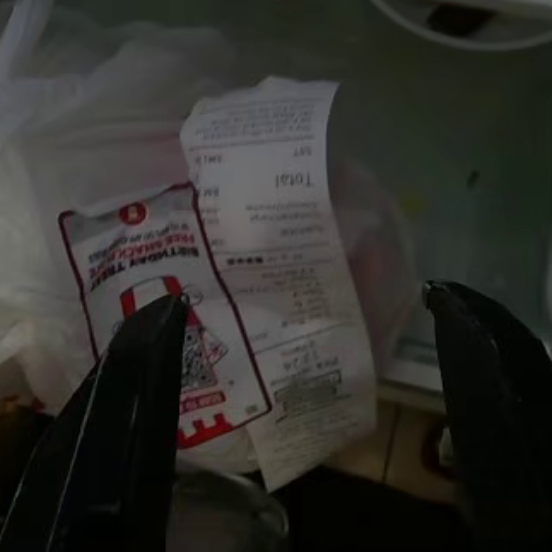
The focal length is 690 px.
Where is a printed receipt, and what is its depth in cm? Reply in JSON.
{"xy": [253, 140], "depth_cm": 26.2}
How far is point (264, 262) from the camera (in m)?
0.261
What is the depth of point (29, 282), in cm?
23.1
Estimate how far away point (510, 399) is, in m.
0.080
